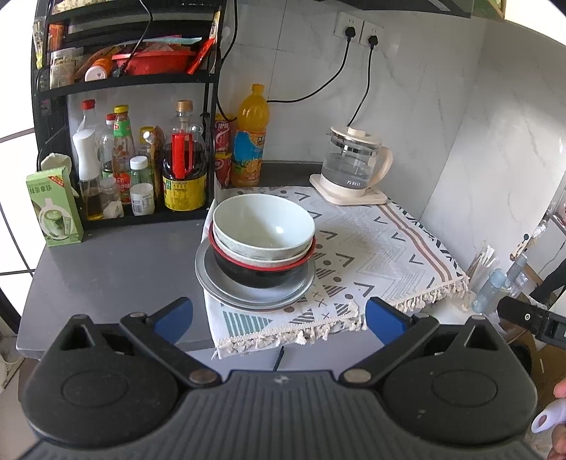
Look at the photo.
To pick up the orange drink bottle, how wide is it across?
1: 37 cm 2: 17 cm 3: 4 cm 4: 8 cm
4
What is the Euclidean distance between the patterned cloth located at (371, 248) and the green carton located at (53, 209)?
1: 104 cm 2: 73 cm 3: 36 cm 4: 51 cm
2
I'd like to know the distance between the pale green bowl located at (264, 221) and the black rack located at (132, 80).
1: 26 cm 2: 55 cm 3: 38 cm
3
